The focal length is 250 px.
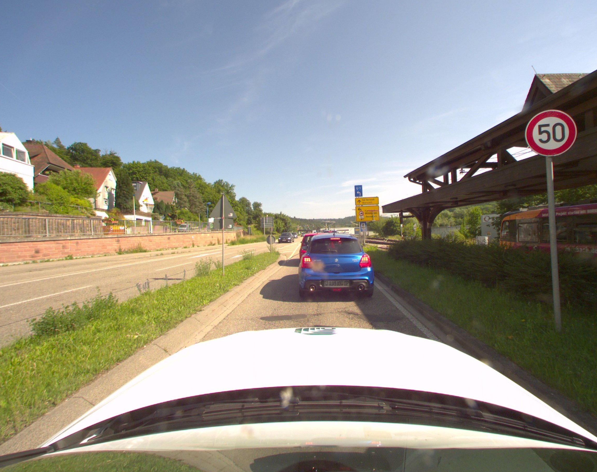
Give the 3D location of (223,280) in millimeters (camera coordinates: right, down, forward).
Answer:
(-2047, 1188, 7090)

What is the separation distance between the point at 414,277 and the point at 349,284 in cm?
243

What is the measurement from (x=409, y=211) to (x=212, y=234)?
23836 mm

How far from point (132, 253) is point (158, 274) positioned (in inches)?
449

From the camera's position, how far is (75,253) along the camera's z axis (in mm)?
15572

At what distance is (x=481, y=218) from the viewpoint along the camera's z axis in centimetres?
5968

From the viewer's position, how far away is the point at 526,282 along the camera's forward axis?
450cm

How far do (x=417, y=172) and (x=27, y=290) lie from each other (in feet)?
49.5

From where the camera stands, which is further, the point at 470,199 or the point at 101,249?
the point at 101,249

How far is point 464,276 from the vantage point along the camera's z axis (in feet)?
20.9

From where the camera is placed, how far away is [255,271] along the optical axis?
900 centimetres

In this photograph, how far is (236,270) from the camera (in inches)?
349

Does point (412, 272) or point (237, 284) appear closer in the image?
point (237, 284)

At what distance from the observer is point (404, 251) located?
10.1 metres

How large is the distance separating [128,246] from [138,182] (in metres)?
61.5

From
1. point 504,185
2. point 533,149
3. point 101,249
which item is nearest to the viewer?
point 533,149

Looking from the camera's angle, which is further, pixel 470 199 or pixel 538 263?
pixel 470 199

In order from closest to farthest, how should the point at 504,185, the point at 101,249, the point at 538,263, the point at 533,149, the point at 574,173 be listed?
the point at 533,149 < the point at 538,263 < the point at 574,173 < the point at 504,185 < the point at 101,249

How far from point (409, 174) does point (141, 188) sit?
75392 millimetres

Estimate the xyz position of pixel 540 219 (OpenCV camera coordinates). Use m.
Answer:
(15.09, -1.04, 14.91)

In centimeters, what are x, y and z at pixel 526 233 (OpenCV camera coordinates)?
(1500, -18, 1580)

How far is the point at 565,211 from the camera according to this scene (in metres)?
13.3

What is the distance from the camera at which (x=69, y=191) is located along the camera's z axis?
27.4 meters
